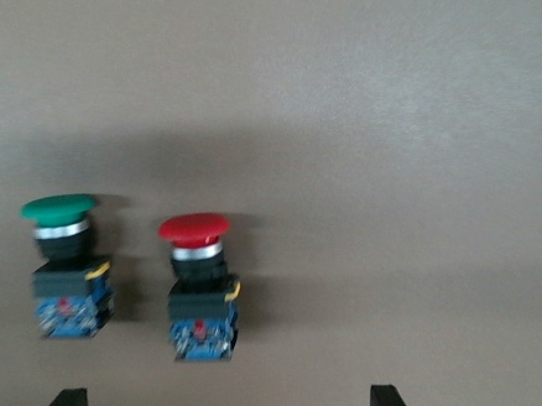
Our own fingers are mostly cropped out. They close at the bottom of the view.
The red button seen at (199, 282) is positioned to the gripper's left.
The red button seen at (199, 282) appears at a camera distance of 265 mm.
